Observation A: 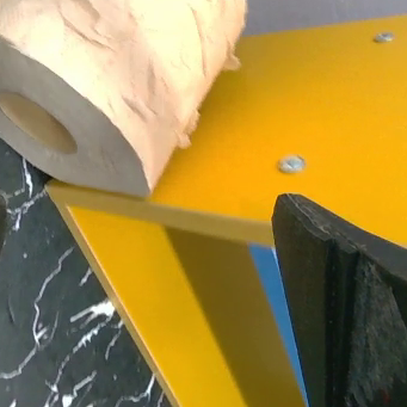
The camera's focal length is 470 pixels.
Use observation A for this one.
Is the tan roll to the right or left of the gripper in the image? left
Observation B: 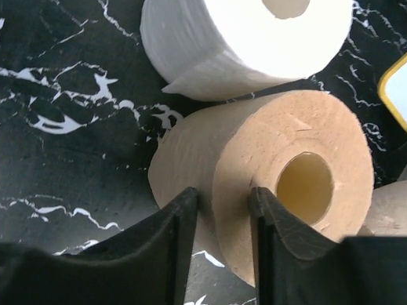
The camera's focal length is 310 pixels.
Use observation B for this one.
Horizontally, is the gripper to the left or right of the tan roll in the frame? left
